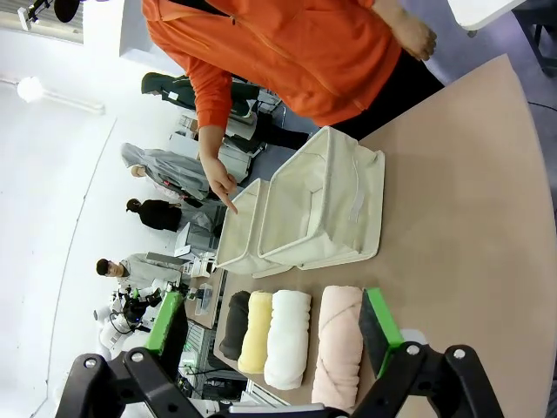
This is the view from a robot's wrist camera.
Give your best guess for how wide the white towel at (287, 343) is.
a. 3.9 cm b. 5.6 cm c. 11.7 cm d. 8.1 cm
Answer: d
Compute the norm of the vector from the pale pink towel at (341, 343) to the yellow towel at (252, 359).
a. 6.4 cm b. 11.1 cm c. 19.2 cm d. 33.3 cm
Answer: d
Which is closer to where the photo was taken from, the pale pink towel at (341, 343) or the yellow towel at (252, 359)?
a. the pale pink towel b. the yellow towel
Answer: a
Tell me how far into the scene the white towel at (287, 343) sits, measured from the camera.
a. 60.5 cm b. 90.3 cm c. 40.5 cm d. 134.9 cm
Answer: a
